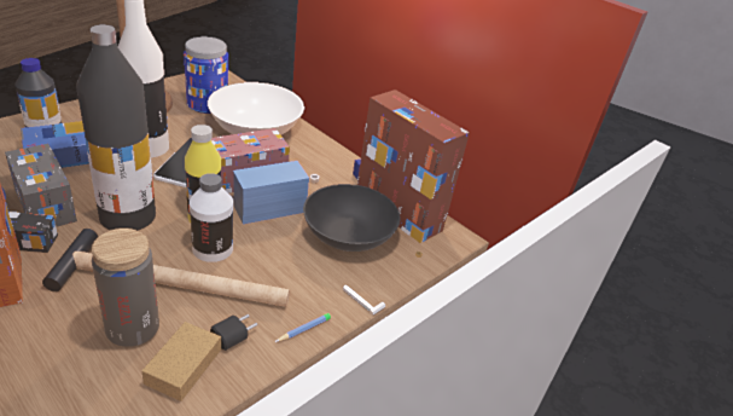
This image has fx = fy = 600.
- distance from camera to the bowl located at (350, 217): 103.4 cm
- more distant of the bottle located at (36, 96) / the box located at (181, 360): the bottle
- the surface at (152, 139) camera range: 108.6 cm
- which farther the surface at (102, 292) vs the surface at (175, 166): the surface at (175, 166)
- depth at the block located at (269, 191): 97.3 cm
- the surface at (425, 3) z distance from camera: 126.0 cm
- camera range to the surface at (365, 175): 105.7 cm
- greater camera distance (the surface at (18, 232), the surface at (633, 248)): the surface at (633, 248)
